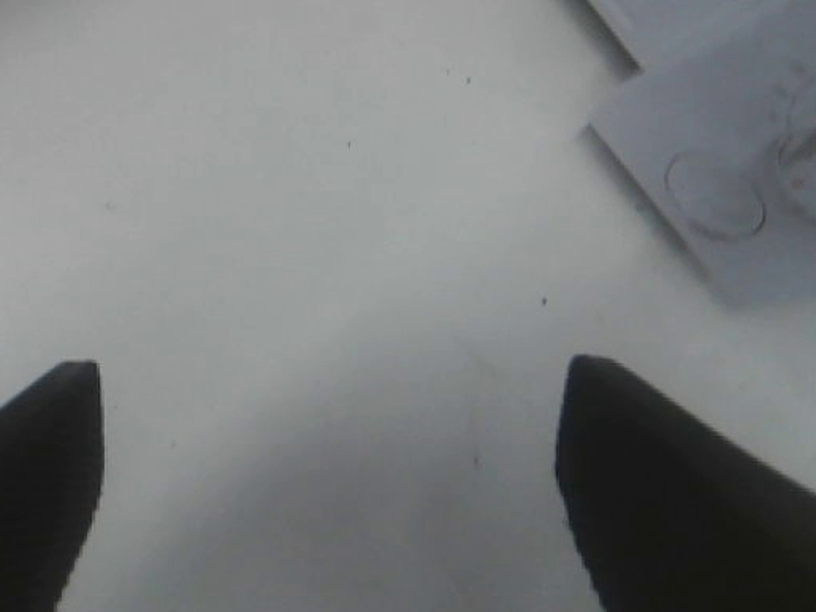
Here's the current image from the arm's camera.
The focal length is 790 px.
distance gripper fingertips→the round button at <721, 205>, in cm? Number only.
19.5

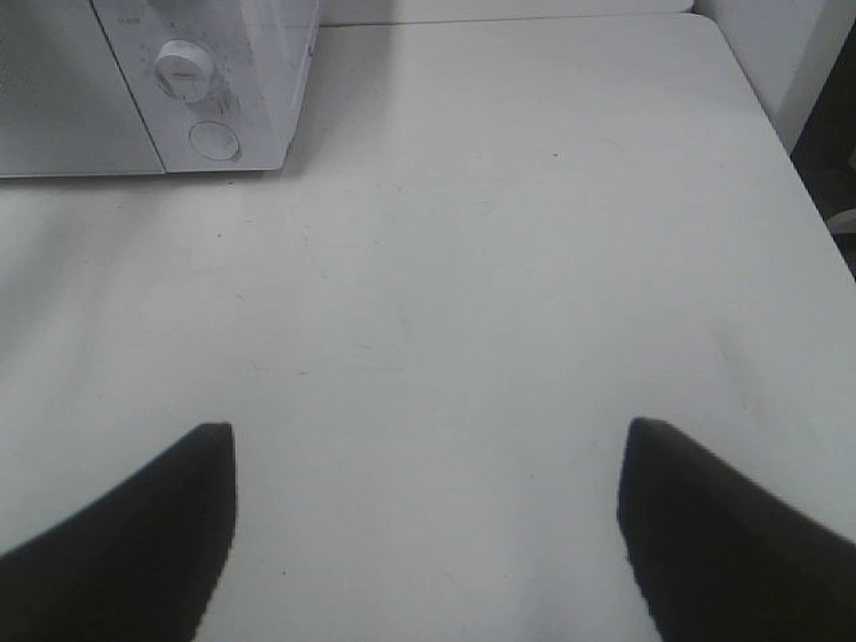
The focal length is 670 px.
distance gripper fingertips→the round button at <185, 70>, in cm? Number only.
39.6

